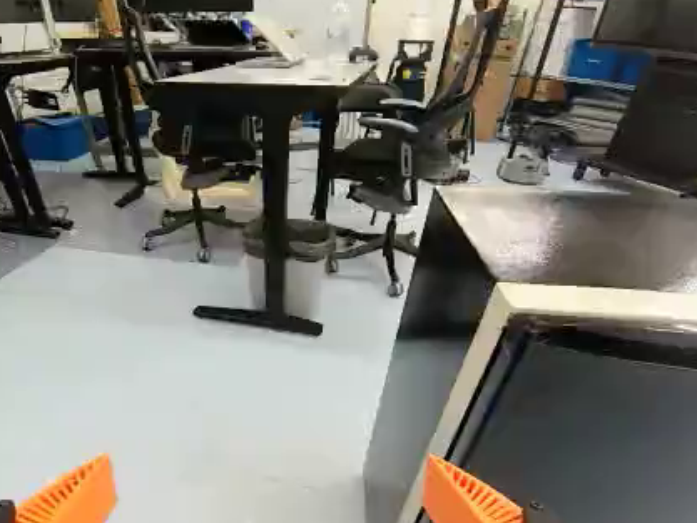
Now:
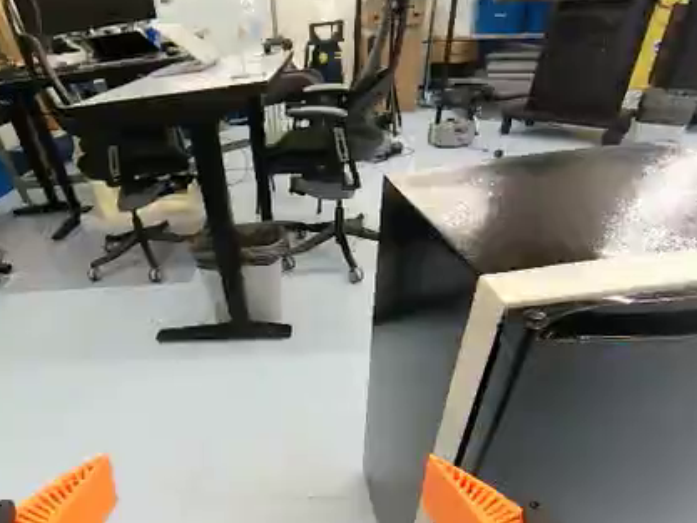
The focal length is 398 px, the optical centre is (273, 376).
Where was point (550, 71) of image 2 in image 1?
[634, 125]
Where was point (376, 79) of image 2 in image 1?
[453, 103]
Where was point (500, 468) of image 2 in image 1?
[487, 471]
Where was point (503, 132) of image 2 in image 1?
[575, 178]
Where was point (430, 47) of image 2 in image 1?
[517, 81]
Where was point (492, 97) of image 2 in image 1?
[571, 141]
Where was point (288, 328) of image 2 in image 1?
[319, 327]
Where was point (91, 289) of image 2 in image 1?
[141, 258]
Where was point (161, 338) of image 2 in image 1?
[197, 314]
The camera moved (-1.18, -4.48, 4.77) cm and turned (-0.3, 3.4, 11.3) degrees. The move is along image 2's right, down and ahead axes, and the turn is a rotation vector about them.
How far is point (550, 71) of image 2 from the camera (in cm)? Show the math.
In image 1: (634, 125)
Lens distortion: too large to triangulate
Depth ≈ 315.2 cm
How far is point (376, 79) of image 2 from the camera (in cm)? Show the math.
In image 1: (453, 103)
Lens distortion: small
Corrected for the turn = (453, 103) rotated by (0.3, -3.4, -11.3) degrees = (370, 78)
Shift in x = 370 − 376 = -6 px, too small to triangulate
Depth ≈ 143.3 cm
